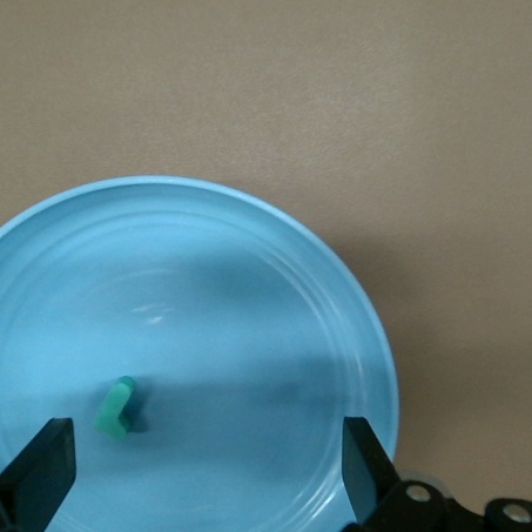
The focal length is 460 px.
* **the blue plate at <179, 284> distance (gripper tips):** 0.061m
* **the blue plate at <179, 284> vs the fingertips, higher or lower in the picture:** higher
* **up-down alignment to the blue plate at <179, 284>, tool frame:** up: 0.046m
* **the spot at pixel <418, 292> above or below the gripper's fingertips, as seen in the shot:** above
